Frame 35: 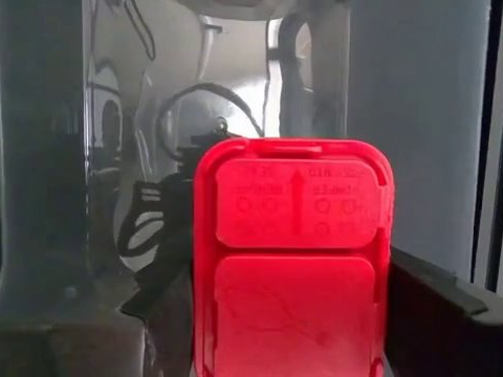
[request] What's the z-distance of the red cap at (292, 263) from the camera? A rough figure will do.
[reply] roughly 0.07 metres
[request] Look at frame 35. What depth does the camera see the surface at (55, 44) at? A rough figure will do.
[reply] roughly 0.15 metres
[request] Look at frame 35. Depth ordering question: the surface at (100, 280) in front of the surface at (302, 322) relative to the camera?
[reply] no
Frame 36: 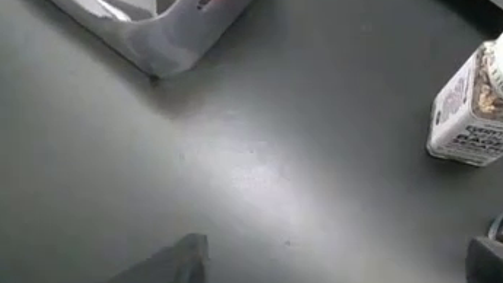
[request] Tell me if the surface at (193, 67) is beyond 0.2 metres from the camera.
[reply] yes
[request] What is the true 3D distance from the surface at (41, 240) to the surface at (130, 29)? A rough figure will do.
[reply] roughly 0.14 metres
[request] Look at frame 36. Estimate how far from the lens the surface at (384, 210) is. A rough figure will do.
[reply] roughly 0.29 metres
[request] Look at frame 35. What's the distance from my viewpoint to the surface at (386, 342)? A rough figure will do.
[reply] roughly 0.09 metres
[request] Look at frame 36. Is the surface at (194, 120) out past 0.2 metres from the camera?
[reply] yes
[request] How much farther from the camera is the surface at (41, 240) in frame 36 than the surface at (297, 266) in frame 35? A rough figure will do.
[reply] 0.23 metres
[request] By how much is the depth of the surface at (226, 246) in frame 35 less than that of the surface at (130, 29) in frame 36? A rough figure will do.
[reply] 0.19 metres
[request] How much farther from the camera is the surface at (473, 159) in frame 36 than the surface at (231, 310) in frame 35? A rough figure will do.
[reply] 0.22 metres
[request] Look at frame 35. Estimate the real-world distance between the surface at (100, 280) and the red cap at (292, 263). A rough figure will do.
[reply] roughly 0.12 metres
